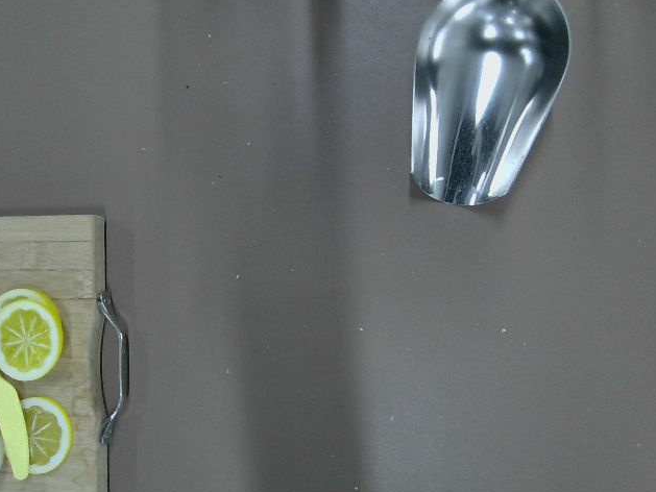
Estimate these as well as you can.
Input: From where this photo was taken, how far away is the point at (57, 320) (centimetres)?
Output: 36
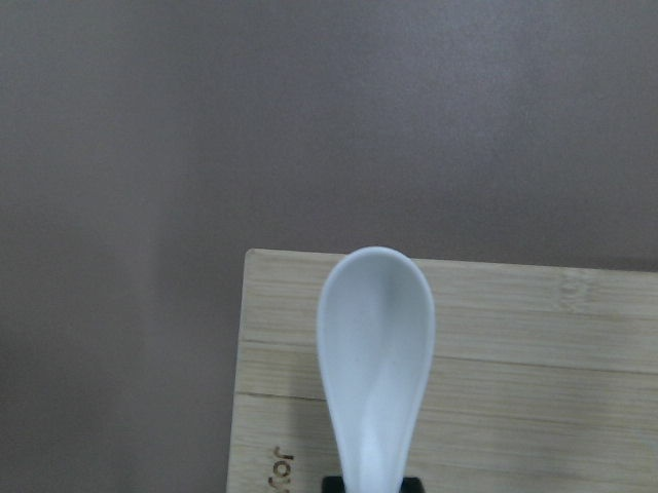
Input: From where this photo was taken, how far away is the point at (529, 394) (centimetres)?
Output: 20
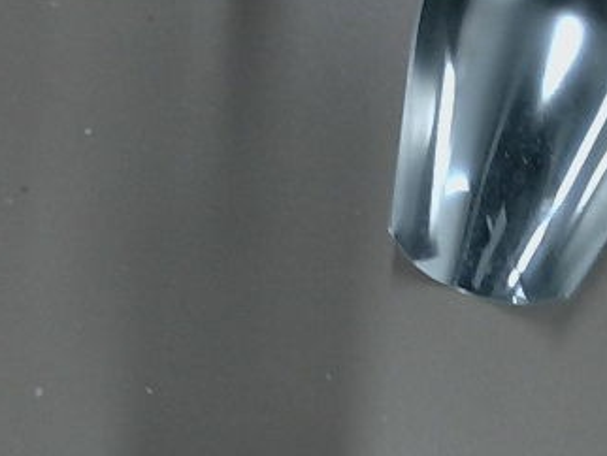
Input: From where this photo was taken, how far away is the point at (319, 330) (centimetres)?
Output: 32
